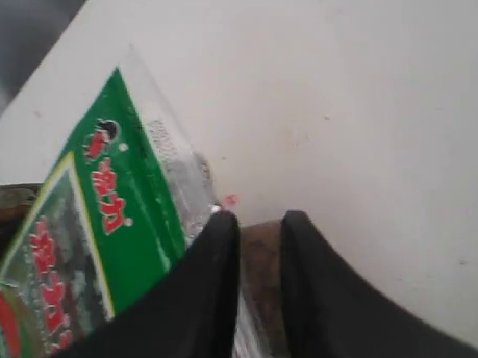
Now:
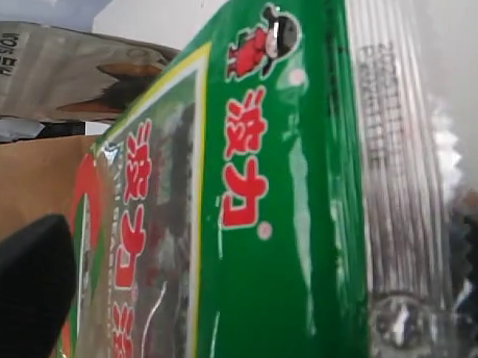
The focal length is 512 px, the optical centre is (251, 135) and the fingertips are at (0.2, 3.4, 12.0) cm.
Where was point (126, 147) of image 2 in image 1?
[29, 246]
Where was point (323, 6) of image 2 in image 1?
[126, 112]
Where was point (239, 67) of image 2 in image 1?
[91, 154]
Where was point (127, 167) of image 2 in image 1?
[34, 257]
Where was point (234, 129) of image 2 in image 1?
[99, 184]
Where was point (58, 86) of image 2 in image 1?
out of view
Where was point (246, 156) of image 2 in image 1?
[109, 194]
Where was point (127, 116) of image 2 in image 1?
[22, 228]
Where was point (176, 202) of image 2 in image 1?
[77, 249]
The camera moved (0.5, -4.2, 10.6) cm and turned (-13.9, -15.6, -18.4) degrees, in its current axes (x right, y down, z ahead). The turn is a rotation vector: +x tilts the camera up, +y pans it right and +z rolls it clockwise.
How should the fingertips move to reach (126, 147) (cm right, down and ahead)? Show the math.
Match in image 1: (29, 246)
Lens distortion: small
With the camera's turn undone = (29, 246) rotated by (13.9, 15.6, 18.4) degrees = (178, 70)
Shift in y = 70 - 147 = -77 px
Pixels from centre = 70 - 135 = -65 px
Depth = (focal length * move down - pixels from centre * move ahead) / shift = (512 * (-4.2) - (-65) * 10.6) / (-77) = (-2150.4 - (-689)) / (-77) = -1461.4 / (-77) = 19.0 cm
Right of the camera = (x - centre x) * depth / focal length = (126 - 251) * 19.0 / 512 = -4.6 cm
Down from the camera = (y - centre y) * depth / focal length = (147 - 135) * 19.0 / 512 = 0.4 cm
From the fingertips = (right, down, depth) - fingertips = (-4.6, 0.4, 19.0) - (0.2, 3.4, 12.0) = (-4.8, -3.0, 7.0) cm
Is that point where the fingertips would close? no
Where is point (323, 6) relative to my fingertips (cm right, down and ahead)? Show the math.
Match in image 1: (126, 112)
Lens distortion: small
With the camera's turn undone = (126, 112) rotated by (13.9, 15.6, 18.4) degrees = (298, -30)
Shift in y = -30 - 6 = -36 px
Pixels from centre = -30 - 135 = -165 px
Depth = (focal length * move down - pixels from centre * move ahead) / shift = (512 * (-4.2) - (-165) * 10.6) / (-36) = (-2150.4 - (-1749)) / (-36) = -401.4 / (-36) = 11.1 cm
Right of the camera = (x - centre x) * depth / focal length = (323 - 251) * 11.1 / 512 = 1.6 cm
Down from the camera = (y - centre y) * depth / focal length = (6 - 135) * 11.1 / 512 = -2.8 cm
From the fingertips = (right, down, depth) - fingertips = (1.6, -2.8, 11.1) - (0.2, 3.4, 12.0) = (1.4, -6.2, -0.9) cm
Is that point where the fingertips would close? no
